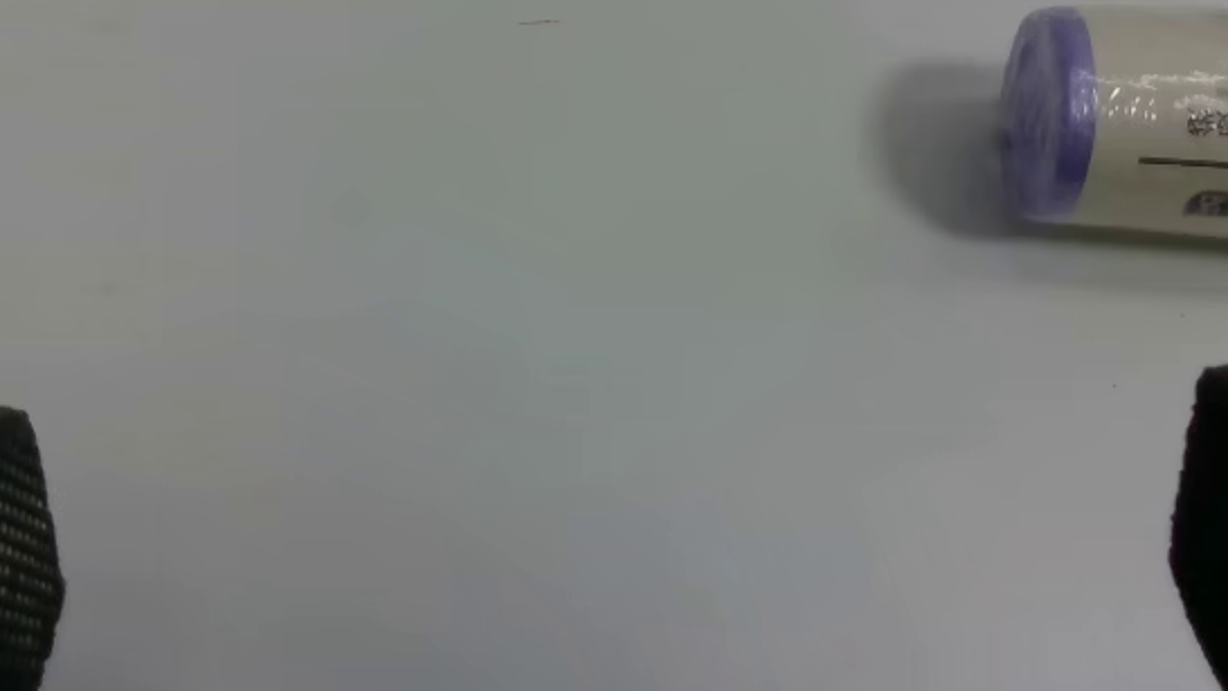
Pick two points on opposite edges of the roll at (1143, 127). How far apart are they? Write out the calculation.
True size: about 6.2 cm
Edge pixels: (1141, 234), (1146, 6)
Size in the image = sqrt((1146 - 1141)^2 + (234 - 6)^2) = 228 px
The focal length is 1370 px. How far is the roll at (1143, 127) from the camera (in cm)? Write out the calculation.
Distance = focal length * true size / size in the image = 1370 * 6.2 / 228 = 37.3 cm
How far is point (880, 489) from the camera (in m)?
0.366
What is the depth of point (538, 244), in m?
0.404
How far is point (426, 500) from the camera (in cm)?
36.1
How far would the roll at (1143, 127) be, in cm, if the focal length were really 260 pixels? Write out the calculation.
Distance = focal length * true size / size in the image = 260 * 6.2 / 228 = 7.1 cm
